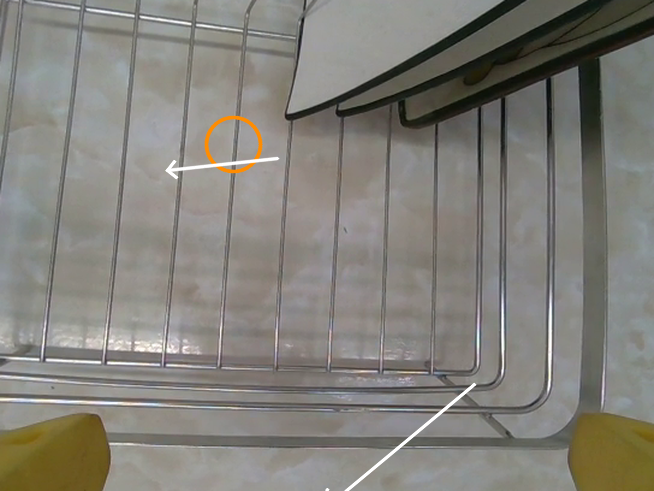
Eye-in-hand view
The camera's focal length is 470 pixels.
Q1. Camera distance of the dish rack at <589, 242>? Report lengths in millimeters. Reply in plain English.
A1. Its depth is about 206mm.

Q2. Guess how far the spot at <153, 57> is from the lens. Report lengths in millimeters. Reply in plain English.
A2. Depth: 298mm.

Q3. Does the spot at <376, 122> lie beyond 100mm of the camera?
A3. yes

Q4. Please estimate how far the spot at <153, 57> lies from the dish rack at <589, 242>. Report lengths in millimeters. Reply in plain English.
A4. About 269mm.

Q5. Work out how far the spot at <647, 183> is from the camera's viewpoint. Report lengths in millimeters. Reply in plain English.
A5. Roughly 335mm.

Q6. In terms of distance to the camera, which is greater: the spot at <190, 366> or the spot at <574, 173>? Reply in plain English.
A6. Probably the spot at <574, 173>.

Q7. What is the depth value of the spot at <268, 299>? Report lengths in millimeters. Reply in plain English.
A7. Roughly 288mm from the viewpoint.

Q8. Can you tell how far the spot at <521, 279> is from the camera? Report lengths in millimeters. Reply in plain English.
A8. Roughly 313mm from the viewpoint.

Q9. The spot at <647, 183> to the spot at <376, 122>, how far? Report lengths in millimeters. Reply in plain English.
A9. 203mm

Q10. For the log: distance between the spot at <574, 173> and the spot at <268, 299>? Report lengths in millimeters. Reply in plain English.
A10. I get 228mm.

